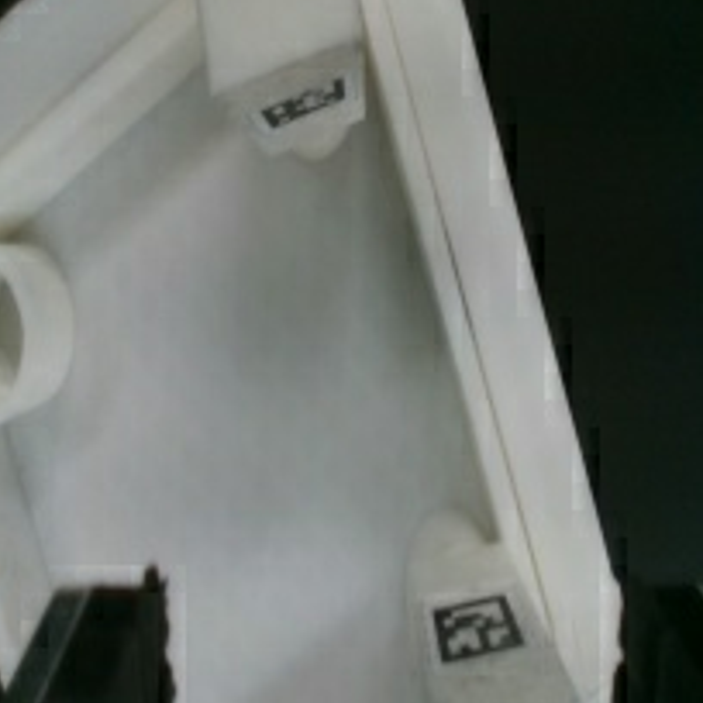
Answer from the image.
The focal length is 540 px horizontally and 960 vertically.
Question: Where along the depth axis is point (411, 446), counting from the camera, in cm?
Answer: 19.4

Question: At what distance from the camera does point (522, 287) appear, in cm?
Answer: 16.3

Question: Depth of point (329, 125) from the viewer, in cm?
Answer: 15.7

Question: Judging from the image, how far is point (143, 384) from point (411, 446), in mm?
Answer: 97

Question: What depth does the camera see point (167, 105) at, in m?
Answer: 0.190

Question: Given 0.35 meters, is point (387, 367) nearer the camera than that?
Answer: Yes.

